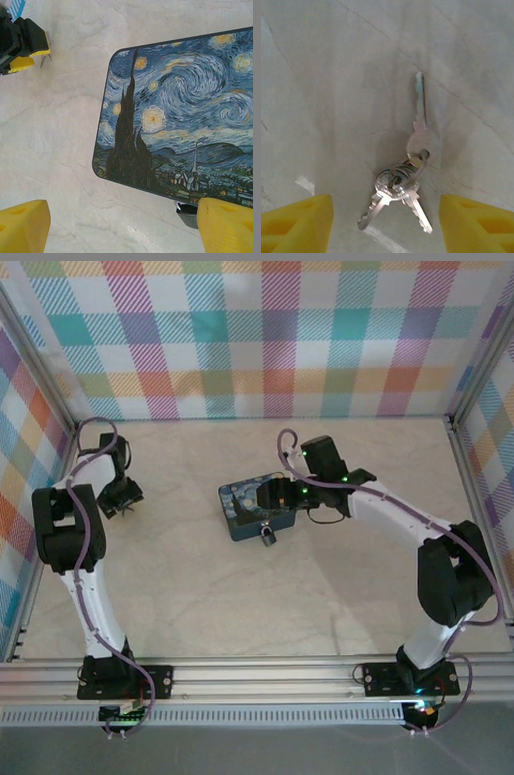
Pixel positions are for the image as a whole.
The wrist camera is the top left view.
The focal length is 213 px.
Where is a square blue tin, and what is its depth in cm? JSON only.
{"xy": [203, 118], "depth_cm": 15.3}
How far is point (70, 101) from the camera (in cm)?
36.2
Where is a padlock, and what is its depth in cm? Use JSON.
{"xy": [186, 212], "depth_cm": 19.5}
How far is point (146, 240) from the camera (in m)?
0.24
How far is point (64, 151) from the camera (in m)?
0.35
